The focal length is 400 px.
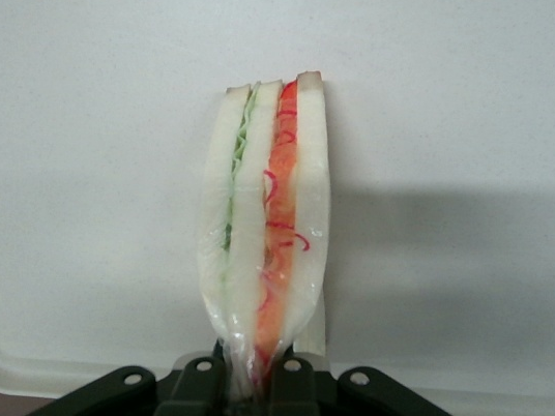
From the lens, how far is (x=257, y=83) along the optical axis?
0.196 meters

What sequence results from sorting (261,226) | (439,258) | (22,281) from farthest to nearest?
(22,281)
(439,258)
(261,226)

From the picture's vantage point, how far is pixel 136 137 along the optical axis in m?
0.215

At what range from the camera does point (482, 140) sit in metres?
0.193

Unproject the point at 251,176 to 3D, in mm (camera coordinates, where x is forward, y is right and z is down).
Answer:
(147, -10, -12)

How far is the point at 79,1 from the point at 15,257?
14.9cm

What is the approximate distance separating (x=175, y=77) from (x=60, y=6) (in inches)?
2.67

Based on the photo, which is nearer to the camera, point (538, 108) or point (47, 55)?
point (538, 108)

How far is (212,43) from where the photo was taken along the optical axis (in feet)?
0.654

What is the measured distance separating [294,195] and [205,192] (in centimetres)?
3.4

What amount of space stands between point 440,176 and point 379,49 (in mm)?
69

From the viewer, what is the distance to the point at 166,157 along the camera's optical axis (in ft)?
0.708

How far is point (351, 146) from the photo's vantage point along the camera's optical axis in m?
0.201

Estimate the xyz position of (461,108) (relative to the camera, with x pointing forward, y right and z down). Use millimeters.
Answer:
(191, 89, -48)

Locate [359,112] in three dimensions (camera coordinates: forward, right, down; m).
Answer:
(0.197, 0.041, -0.047)

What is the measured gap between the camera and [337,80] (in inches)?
7.69

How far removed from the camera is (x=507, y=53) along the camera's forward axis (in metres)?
0.183

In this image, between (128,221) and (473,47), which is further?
(128,221)

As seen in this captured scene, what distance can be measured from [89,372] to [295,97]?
21.0 cm

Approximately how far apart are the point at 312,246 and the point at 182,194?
0.108m

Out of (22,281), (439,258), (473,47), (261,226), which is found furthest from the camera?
(22,281)

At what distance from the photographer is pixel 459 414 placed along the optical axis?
225 millimetres

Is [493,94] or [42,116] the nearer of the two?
[493,94]
